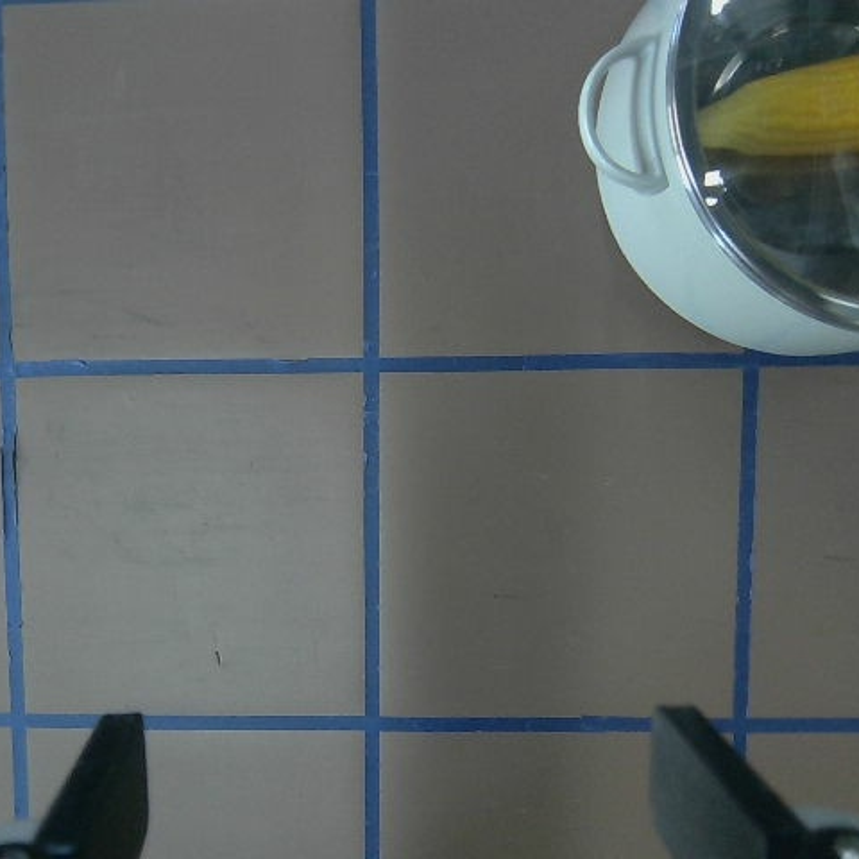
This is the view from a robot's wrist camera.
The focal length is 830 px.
Along the approach direction, how far is the lid @ (781, 85) past the fingertips?
1: 0.291 m
2: 0.578 m
3: 0.146 m
4: 0.074 m
1

What's the gripper-frame vertical offset between the gripper's line and the corn @ (825, 108)?
1: up: 0.195 m
2: down: 0.195 m
1

The lid @ (781, 85) — how much sideways and how much up or down to line up?
1: left: 0.224 m, then up: 0.209 m
2: left: 0.224 m, then down: 0.209 m
3: right: 0.224 m, then down: 0.209 m
4: right: 0.224 m, then up: 0.209 m
4

